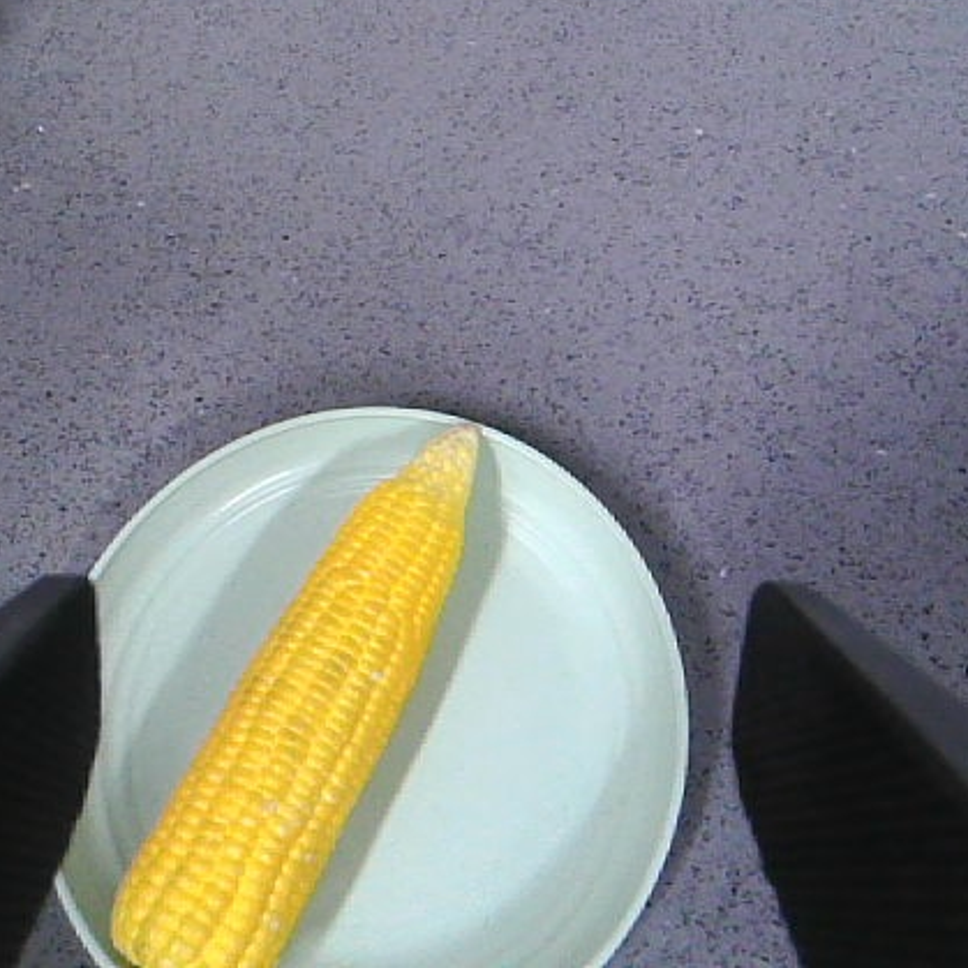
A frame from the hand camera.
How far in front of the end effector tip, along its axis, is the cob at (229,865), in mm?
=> approximately 137 mm
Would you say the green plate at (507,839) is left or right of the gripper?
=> right
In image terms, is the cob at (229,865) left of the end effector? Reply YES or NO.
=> YES
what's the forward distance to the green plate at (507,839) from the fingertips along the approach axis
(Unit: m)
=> approximately 0.169 m
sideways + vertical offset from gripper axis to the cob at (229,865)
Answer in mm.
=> left by 51 mm, down by 159 mm
